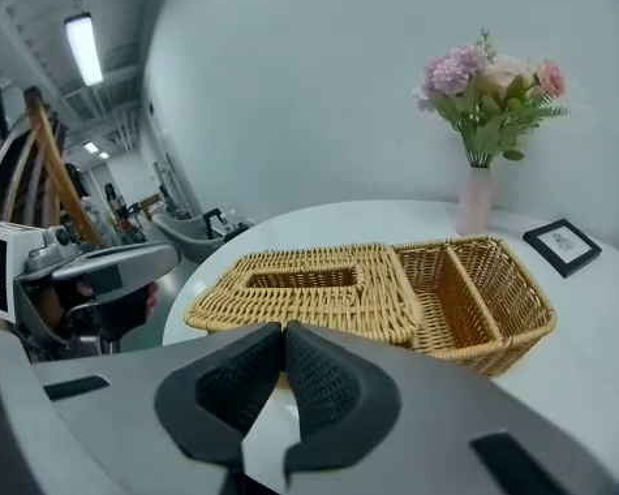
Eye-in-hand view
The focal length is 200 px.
How far away from the viewer does the spot at 309,54 sit (metres)?
0.421 m from the camera.
0.2 m: is the spot at 180,330 farther than that from the camera?
Yes.
Let me know the depth of the spot at 426,130. (in metres)
It's roughly 0.388 m from the lens.
Tell me the distance between the camera and the spot at 127,116. (in metres)
I'd say 2.577 m.
